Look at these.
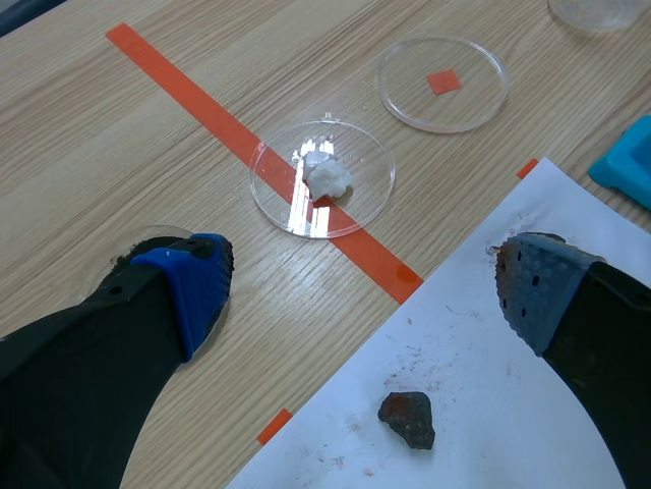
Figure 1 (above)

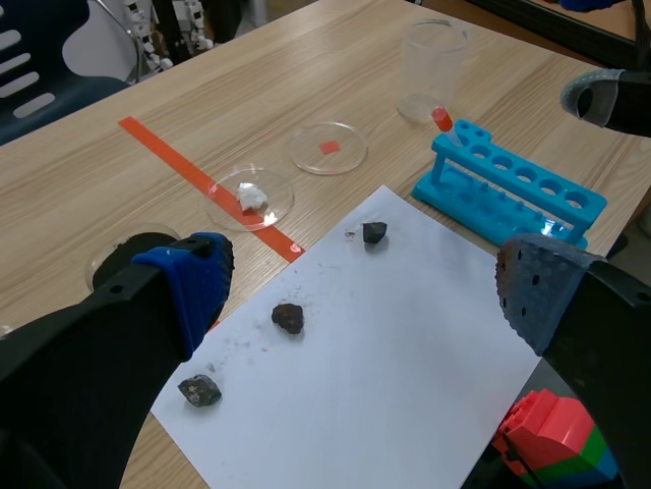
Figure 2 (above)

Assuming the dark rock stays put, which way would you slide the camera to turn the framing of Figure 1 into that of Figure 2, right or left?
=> right
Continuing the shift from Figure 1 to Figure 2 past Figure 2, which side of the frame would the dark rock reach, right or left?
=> left
